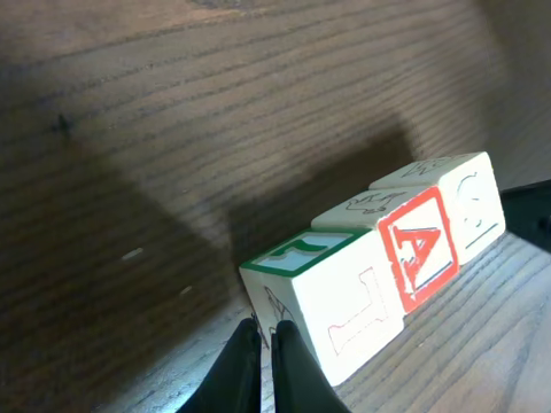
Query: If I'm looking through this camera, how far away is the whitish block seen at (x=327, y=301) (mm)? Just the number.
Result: 92
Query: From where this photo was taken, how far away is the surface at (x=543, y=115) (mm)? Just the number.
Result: 221
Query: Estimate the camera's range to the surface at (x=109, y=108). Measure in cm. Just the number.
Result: 9.5
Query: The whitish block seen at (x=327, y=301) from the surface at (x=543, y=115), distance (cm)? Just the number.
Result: 20.9
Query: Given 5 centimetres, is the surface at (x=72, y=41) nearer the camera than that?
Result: No
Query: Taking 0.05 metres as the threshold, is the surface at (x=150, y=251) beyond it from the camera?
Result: Yes
